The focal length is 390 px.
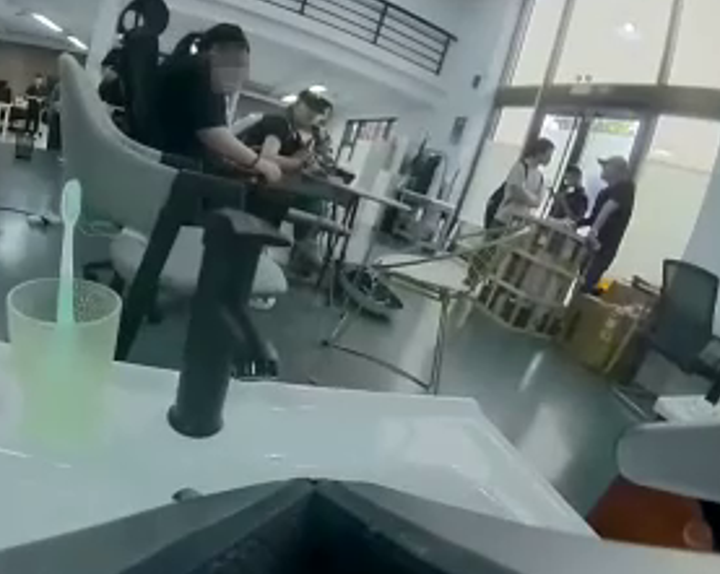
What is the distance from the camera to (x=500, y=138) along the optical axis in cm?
530.7

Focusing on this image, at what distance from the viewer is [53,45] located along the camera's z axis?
3.794 metres

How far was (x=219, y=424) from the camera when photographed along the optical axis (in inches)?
11.60

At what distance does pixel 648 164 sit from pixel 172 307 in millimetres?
4391

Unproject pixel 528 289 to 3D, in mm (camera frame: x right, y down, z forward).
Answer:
(1328, 18, 3022)

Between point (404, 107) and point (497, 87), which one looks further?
point (404, 107)

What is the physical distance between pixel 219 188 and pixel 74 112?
0.291m

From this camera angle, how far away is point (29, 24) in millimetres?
3532

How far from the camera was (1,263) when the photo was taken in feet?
4.075

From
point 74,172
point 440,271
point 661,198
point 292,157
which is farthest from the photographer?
point 661,198

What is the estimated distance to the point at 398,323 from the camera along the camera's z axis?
227.0 cm

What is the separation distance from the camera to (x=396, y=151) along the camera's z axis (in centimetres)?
593.1

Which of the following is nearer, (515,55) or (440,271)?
(440,271)

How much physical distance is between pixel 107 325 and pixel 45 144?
5.390 meters

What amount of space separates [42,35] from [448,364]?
6.151m

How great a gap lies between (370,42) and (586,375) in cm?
524.8

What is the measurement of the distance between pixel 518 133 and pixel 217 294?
18.632 feet

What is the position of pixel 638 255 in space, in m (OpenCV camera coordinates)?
(2.659, -0.300, 3.428)

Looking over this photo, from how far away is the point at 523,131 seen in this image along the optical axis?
4.972 meters

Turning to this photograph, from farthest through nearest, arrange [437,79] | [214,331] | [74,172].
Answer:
[437,79] > [74,172] > [214,331]

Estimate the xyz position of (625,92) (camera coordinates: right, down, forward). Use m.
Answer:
(2.953, -2.118, 3.741)

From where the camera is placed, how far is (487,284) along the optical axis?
3.407 metres
